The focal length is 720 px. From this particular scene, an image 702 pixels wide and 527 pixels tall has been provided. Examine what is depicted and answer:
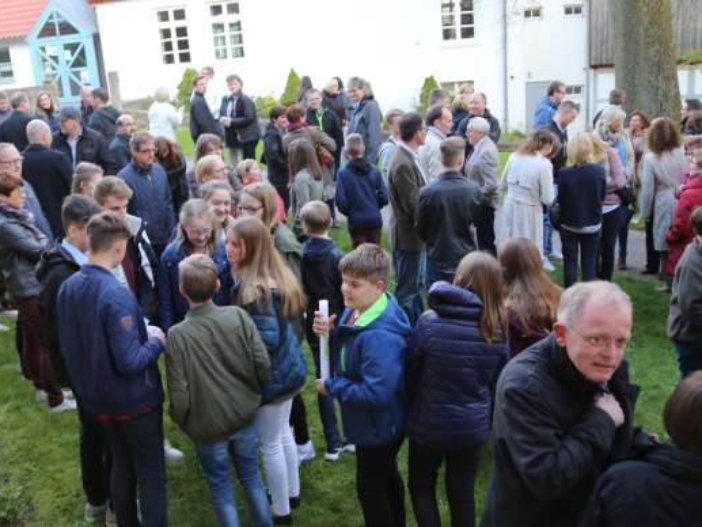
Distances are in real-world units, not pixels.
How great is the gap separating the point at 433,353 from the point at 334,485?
184 centimetres

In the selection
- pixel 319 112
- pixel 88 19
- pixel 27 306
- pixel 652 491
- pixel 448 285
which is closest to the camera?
pixel 652 491

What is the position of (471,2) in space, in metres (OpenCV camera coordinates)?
(4.17, -9.02, 24.76)

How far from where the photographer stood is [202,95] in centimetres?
1143

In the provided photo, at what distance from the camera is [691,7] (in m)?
24.4

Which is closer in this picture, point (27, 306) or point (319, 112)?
point (27, 306)

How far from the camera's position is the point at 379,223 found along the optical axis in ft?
25.4

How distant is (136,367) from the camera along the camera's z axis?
3.62 meters

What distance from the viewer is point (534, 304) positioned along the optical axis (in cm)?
397

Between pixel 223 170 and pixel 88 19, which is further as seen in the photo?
pixel 88 19

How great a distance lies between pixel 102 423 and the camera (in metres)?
3.88

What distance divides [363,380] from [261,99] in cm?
2346

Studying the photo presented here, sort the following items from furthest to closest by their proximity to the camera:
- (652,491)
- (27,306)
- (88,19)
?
(88,19) → (27,306) → (652,491)

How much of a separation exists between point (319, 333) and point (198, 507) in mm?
1582

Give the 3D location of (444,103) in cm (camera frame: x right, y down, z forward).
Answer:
(119, -202, 908)

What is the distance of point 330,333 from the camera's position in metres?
4.28

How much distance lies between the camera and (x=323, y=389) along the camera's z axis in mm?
3870

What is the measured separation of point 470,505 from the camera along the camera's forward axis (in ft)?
12.7

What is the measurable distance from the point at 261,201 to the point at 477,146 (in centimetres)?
347

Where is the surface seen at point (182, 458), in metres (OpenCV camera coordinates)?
(-1.23, 1.43, 5.27)

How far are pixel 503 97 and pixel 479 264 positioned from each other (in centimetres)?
2294

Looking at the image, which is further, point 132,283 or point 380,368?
point 132,283

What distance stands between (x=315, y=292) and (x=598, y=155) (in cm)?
373
